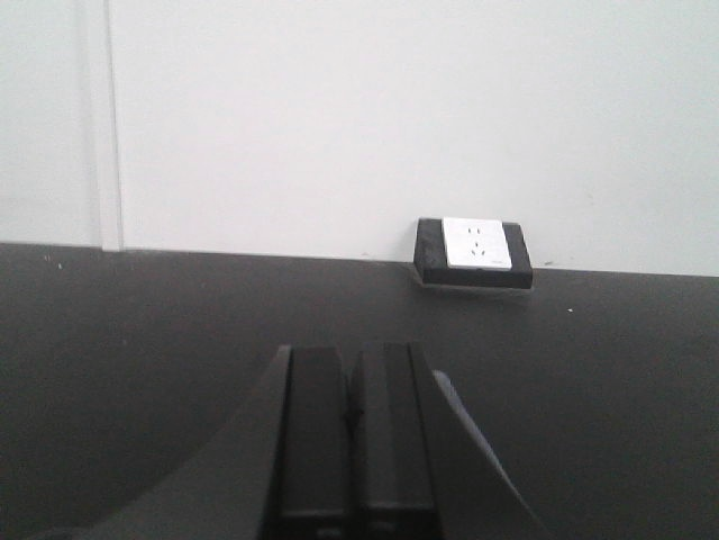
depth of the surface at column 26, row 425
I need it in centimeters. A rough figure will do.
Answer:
41 cm.
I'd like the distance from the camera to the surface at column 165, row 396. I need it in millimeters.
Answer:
460 mm.
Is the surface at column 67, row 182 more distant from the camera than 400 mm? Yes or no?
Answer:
Yes.
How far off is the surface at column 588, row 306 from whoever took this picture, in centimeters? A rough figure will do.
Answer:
70 cm.
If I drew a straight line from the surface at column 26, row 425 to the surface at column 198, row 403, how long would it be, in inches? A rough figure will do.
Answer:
5 in.
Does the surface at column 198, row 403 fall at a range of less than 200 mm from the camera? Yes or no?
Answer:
No.
